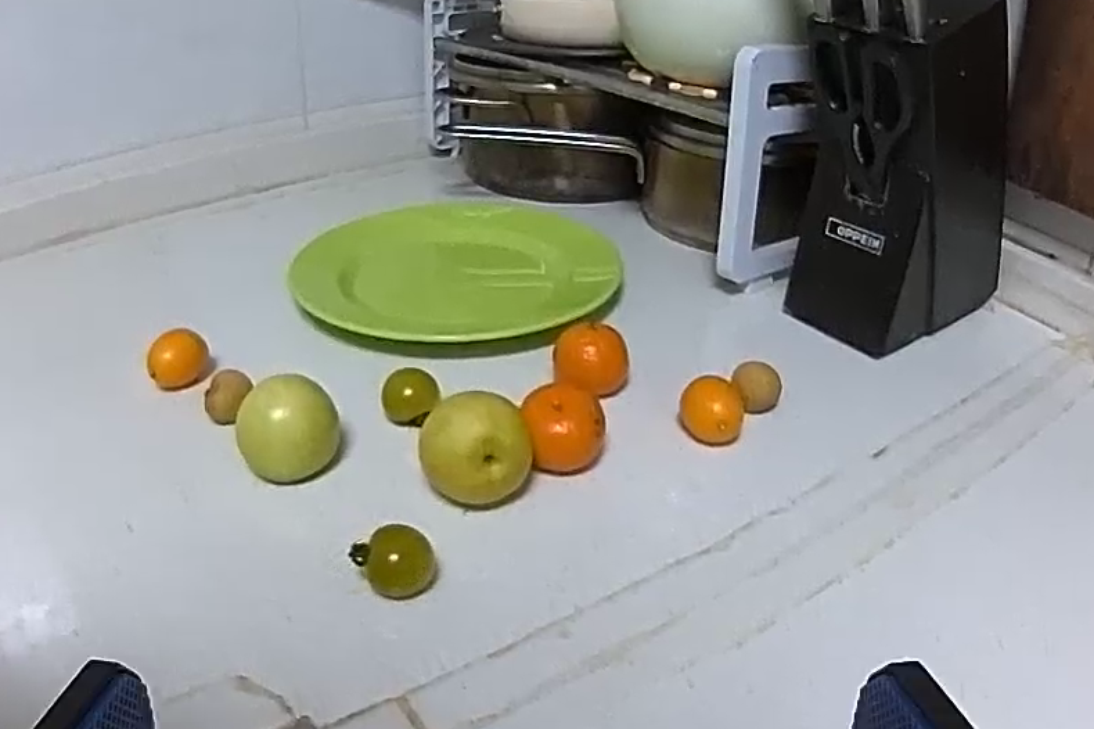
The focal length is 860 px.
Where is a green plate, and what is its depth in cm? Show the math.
Position in the image: (441, 275)
Endpoints: (288, 273), (621, 273)
Span in pixels = 621 - 288 = 333 px
Real span: about 22.2 cm
Distance from the camera = focal length * real span / span in pixels = 860 * 22.2 / 333 = 57.3 cm
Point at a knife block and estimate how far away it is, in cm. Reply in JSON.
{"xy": [895, 255], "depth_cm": 46.9}
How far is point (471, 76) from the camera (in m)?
0.69
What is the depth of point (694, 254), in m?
0.63
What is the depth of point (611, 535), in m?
0.36
